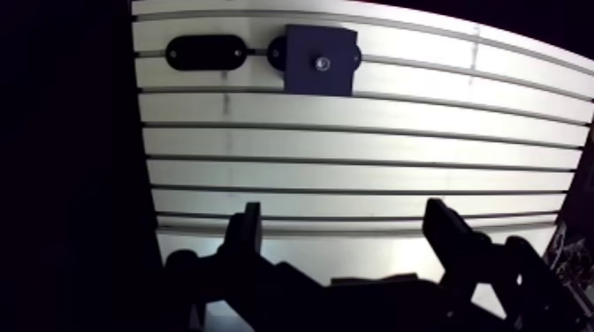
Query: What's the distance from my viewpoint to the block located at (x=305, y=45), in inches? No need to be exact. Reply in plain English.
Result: Close to 13 in.
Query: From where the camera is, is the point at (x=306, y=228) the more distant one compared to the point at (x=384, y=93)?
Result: Yes.
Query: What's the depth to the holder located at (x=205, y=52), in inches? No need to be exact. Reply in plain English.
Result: Roughly 15 in from the viewpoint.
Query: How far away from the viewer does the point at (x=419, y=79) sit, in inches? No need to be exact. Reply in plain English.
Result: 17 in or so.
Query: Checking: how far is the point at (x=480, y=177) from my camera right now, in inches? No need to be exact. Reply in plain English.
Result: Looks like 20 in.
